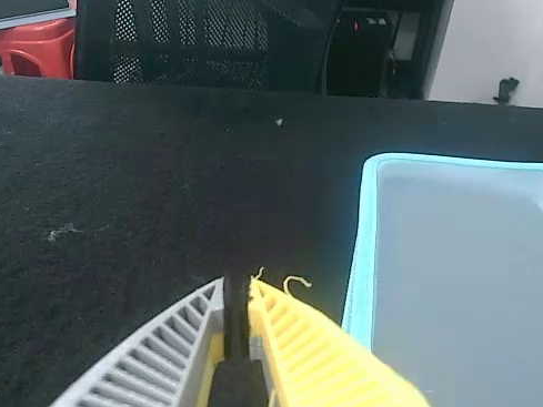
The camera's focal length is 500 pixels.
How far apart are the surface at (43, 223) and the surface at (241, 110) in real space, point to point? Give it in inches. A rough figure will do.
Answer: 7 in
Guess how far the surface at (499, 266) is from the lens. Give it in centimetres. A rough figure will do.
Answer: 30 cm.
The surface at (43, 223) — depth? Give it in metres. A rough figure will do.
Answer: It's about 0.31 m away.
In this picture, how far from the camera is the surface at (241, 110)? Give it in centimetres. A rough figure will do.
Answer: The depth is 43 cm.
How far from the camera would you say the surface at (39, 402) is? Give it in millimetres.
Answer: 226 mm, roughly.
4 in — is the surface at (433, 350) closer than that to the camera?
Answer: Nope.
